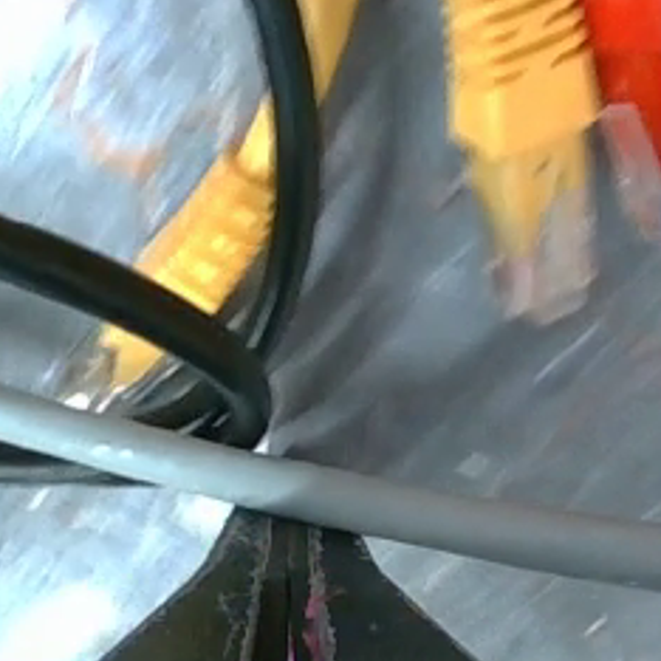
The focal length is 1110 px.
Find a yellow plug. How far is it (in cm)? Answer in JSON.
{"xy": [518, 38], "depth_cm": 11.7}
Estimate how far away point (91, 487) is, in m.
0.160
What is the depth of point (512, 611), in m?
0.156
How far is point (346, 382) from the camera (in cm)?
14.6
